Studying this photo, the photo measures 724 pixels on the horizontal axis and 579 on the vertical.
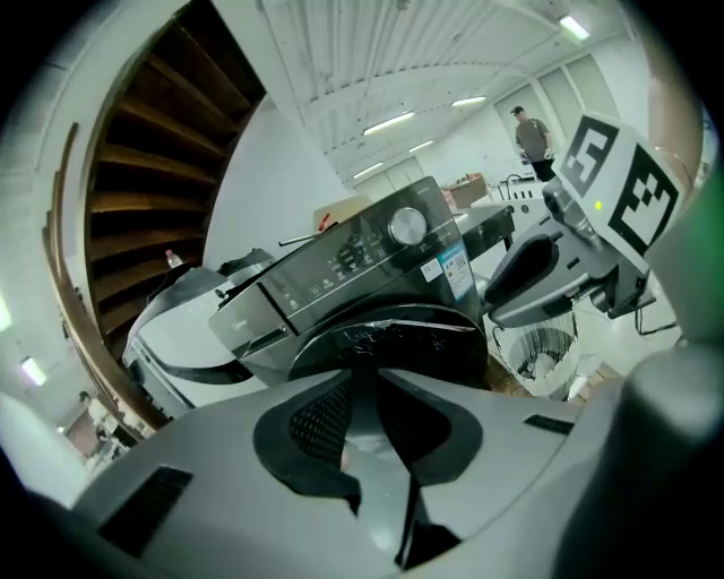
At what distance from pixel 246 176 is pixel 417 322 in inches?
80.94

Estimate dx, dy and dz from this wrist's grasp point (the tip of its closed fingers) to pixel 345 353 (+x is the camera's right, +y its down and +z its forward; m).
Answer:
(-0.037, 0.073, 0.200)

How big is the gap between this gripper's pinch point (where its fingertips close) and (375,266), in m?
0.220

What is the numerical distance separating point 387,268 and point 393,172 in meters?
4.652

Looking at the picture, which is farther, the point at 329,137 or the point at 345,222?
the point at 329,137

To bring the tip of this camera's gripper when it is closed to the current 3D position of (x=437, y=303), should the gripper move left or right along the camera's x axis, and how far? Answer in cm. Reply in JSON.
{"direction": "right", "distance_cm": 15.5}

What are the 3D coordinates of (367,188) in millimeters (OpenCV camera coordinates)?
(149, -2487, 3946)

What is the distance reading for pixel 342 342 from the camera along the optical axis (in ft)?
0.989

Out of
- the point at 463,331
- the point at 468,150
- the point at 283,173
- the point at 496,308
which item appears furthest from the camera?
the point at 468,150

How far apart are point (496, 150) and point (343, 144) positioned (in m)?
3.534

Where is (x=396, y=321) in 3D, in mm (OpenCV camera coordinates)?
(62, 61, 294)

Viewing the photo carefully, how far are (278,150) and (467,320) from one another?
6.870ft

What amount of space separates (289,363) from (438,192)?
491 mm

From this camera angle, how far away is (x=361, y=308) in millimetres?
330

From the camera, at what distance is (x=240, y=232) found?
1.530 meters

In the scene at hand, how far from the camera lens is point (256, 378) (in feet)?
1.893

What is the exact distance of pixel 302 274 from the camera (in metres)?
0.302

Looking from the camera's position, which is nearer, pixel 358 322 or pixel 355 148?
pixel 358 322

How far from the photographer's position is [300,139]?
1584 mm

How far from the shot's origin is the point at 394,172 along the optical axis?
386.0 centimetres

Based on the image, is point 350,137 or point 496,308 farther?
point 350,137

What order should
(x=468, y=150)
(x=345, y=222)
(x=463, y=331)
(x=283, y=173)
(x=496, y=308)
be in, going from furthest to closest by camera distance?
(x=468, y=150)
(x=283, y=173)
(x=463, y=331)
(x=345, y=222)
(x=496, y=308)

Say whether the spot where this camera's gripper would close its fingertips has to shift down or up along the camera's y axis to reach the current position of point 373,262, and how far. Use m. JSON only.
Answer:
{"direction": "up", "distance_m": 0.097}

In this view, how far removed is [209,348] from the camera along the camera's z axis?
1.628 feet

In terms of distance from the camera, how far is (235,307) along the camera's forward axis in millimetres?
311

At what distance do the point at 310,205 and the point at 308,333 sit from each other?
1.632m

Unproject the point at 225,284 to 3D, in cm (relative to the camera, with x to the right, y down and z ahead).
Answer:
(-70.0, -1.3, 74.9)
